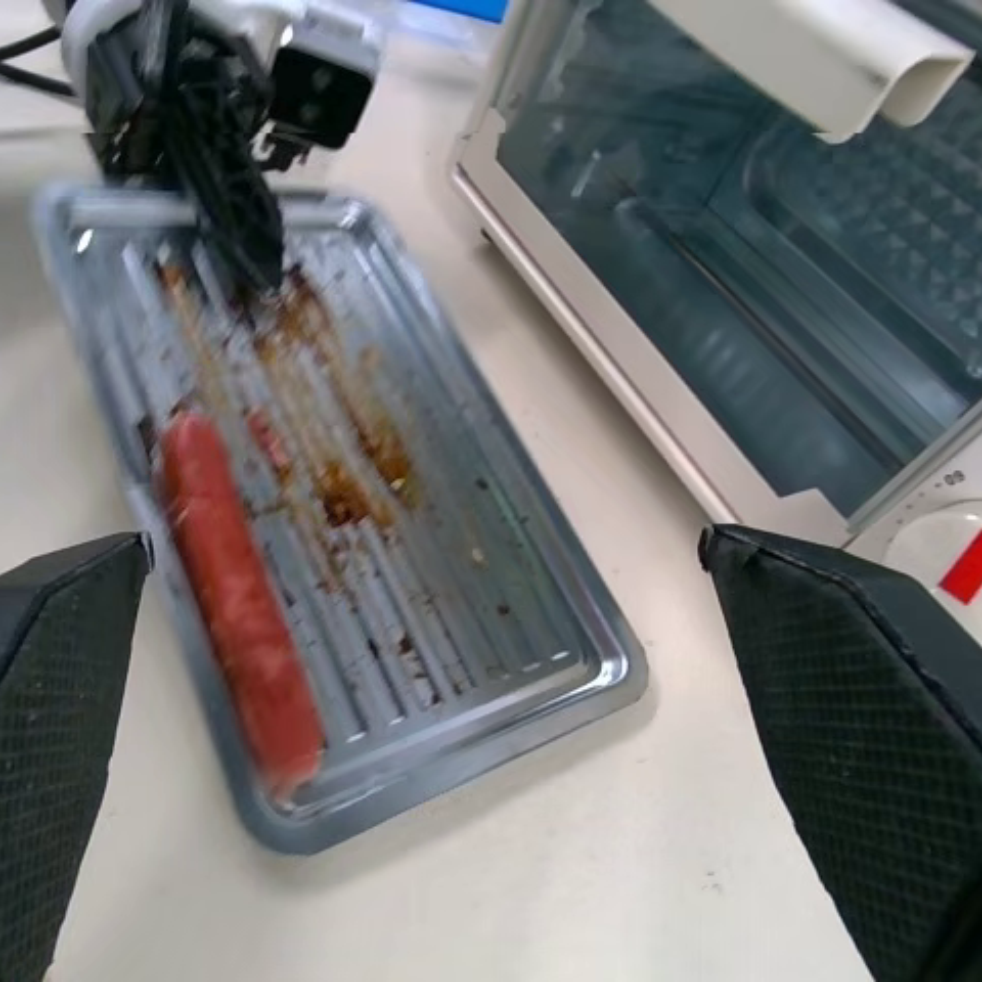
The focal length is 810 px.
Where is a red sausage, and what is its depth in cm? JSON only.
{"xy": [258, 663], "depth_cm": 21.4}
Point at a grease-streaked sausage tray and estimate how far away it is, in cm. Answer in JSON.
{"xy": [459, 633], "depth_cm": 26.8}
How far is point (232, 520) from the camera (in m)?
0.237
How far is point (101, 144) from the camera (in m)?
0.294
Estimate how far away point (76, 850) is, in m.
0.077
